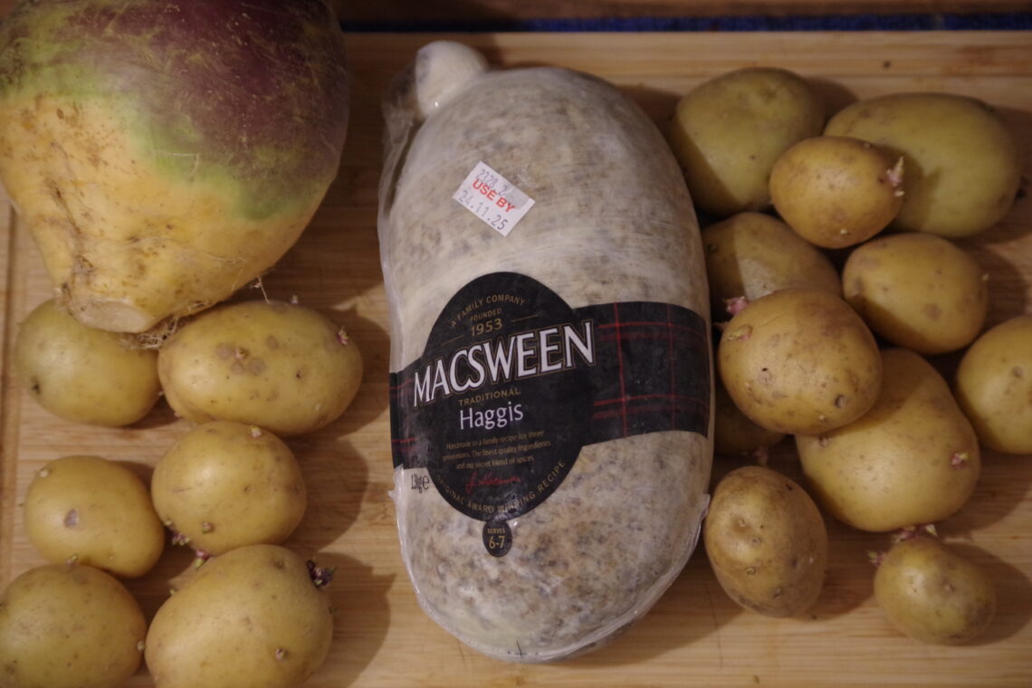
length the white use-by sticker please

About 0.025 meters, I think.

What is the longest dimension of the potato at (261, 367)?

It comes to about 0.076 meters.

Could you tell me whether the potato at (261, 367) would fit into a gap 0.09 meters wide?

yes

Does the clear plastic wrapping stretch wider than 0.15 meters?

no

